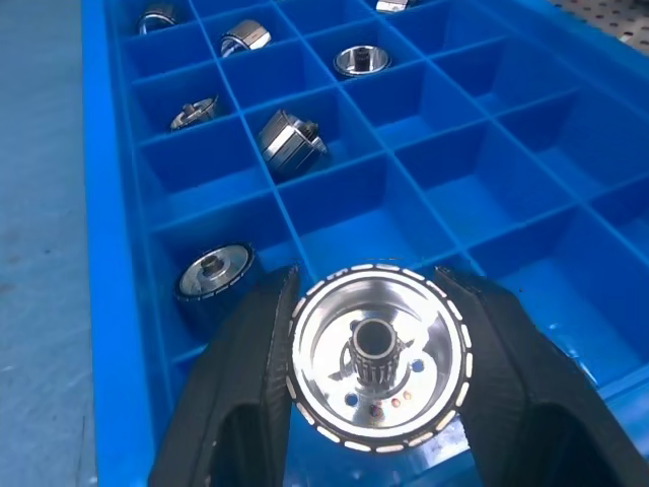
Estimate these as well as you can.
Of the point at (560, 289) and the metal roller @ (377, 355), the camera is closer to the metal roller @ (377, 355).
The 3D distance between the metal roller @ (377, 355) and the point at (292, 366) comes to 1.8 centimeters.
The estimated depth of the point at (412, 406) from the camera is 7.7 centimeters.
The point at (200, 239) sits 16.6 centimeters from the camera.
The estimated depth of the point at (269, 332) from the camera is 7.6 centimeters.
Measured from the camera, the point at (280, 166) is 18.8 centimeters away.
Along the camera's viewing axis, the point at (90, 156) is 16.1 centimeters out.
